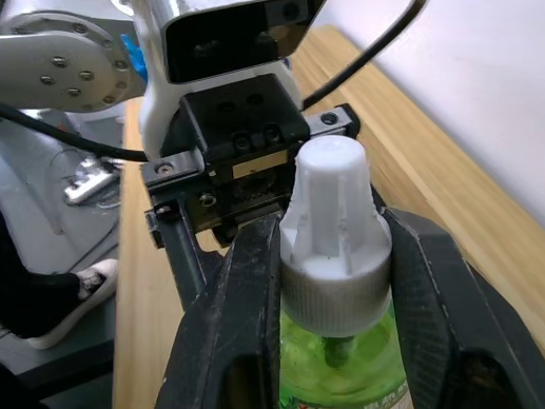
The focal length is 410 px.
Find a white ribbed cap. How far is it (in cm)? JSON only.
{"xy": [329, 227], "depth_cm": 8.3}
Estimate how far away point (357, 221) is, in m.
0.083
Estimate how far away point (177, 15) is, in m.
0.089
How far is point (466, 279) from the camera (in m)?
0.068
